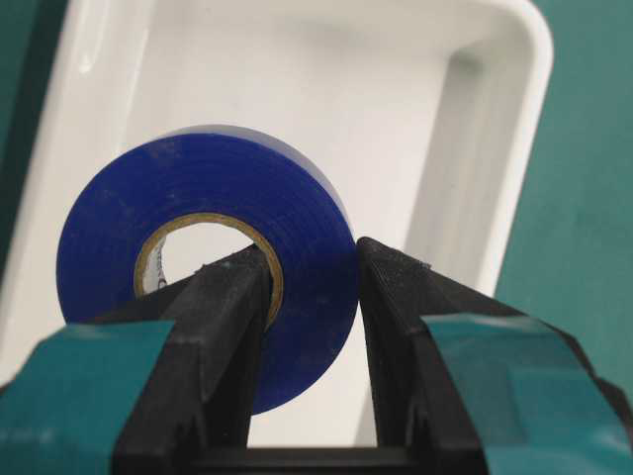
Operator: What's the depth to the spot at pixel 218,122, in mm? No need to be exact. Answer in a sentence.
Robot: The depth is 331mm.
Operator: What distance separates the spot at pixel 254,305 from the camera, in mm? No need to be exact. Tell me briefly.
Robot: Around 136mm.
Operator: I want to know how far the spot at pixel 557,127 is from the camera. Answer in mm. No need to be exact. Tell me briefly.
Robot: Roughly 326mm.
Operator: So how far away from us is the spot at pixel 45,283 in this picture, in mm? No need to be exact. Answer in a sentence.
Robot: It's roughly 305mm from the lens.
Operator: please estimate depth for the spot at pixel 413,297
Answer in mm. No need to be exact. Answer in a sentence.
Robot: It's roughly 116mm from the lens.
